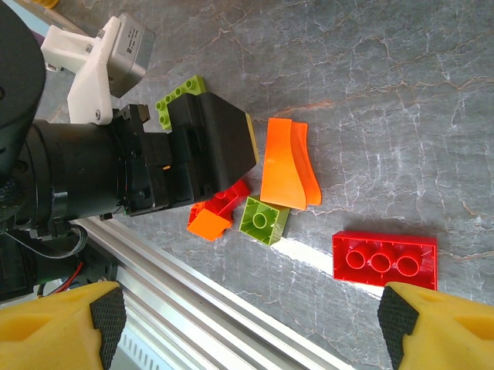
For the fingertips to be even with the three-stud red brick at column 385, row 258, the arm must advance 3 in.
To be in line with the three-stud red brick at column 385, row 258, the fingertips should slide 3 in to the right.
